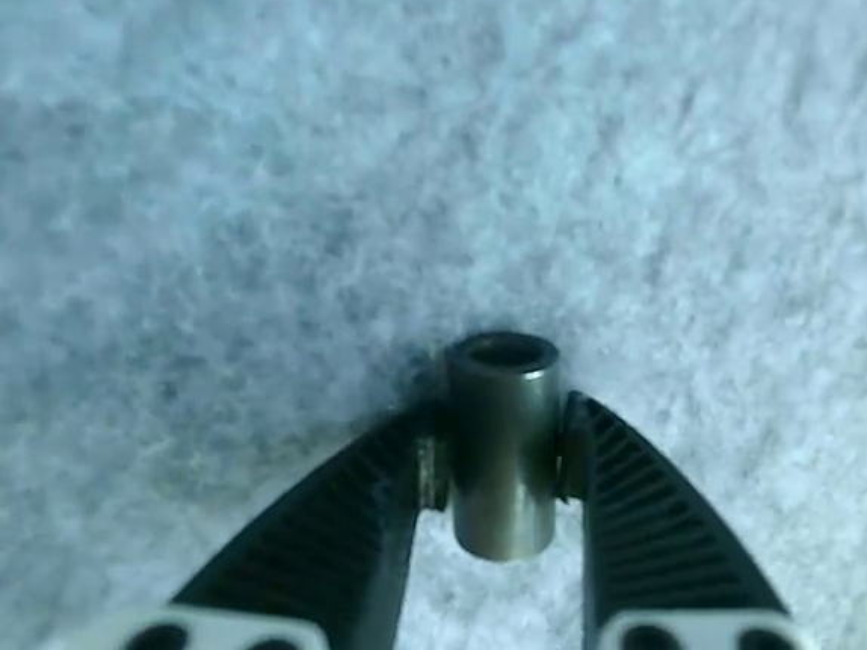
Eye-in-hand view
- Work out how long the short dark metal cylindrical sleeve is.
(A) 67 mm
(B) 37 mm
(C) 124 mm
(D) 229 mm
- (B)
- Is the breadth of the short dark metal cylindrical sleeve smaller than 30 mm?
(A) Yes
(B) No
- (A)
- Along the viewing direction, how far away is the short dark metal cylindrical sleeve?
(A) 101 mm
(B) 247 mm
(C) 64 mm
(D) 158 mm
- (A)
